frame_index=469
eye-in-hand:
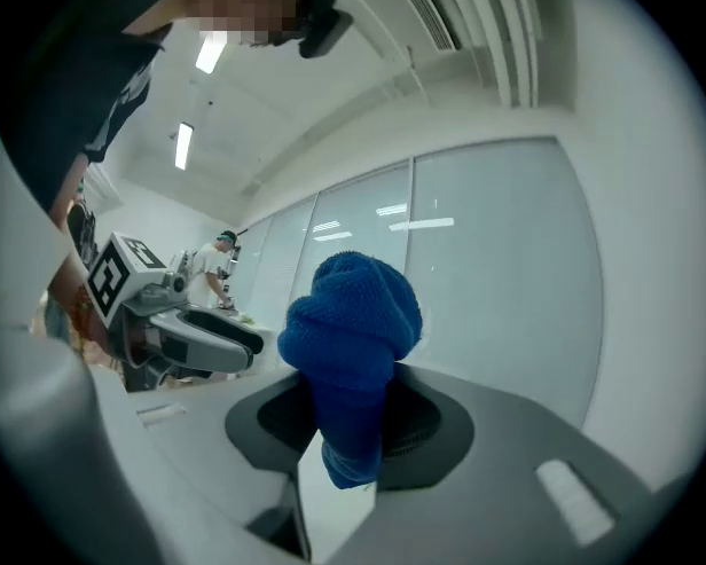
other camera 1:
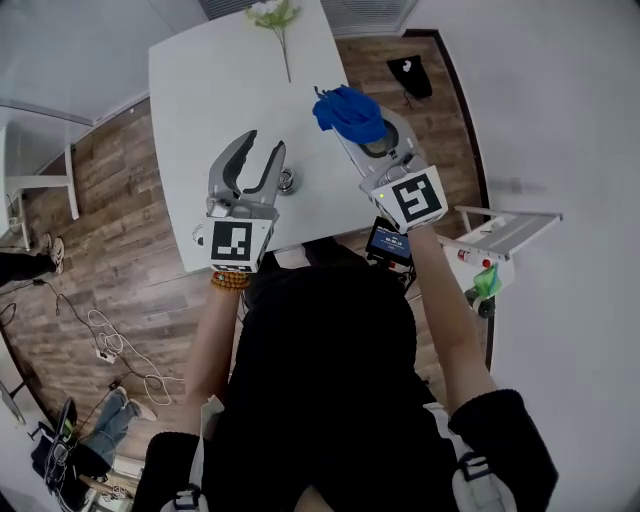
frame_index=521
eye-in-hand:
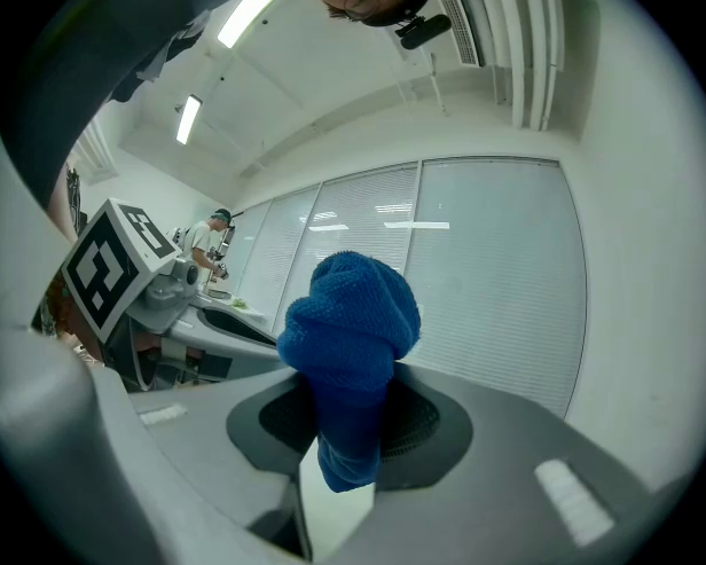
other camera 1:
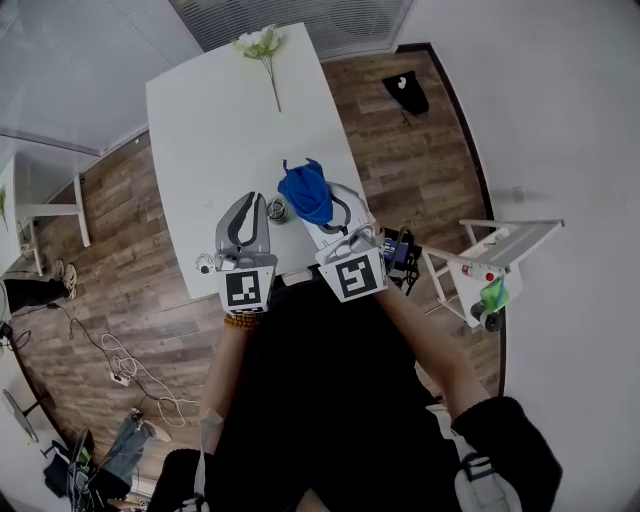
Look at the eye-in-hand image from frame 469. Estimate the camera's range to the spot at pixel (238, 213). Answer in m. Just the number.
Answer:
3.23
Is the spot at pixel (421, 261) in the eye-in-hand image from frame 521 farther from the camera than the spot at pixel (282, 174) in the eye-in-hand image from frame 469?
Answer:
Nope
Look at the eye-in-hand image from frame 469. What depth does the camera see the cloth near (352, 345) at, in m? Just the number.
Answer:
0.07
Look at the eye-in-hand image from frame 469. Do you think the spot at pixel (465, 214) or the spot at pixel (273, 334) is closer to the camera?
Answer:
spot at pixel (465, 214)
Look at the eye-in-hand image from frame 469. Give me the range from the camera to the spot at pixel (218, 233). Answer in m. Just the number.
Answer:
3.05
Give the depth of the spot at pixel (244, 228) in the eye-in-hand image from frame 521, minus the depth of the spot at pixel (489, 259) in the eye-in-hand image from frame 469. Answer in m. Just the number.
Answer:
1.88
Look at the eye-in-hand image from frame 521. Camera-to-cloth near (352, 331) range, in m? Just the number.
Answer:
0.07
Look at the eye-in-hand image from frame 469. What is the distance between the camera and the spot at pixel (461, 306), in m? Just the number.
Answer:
0.77
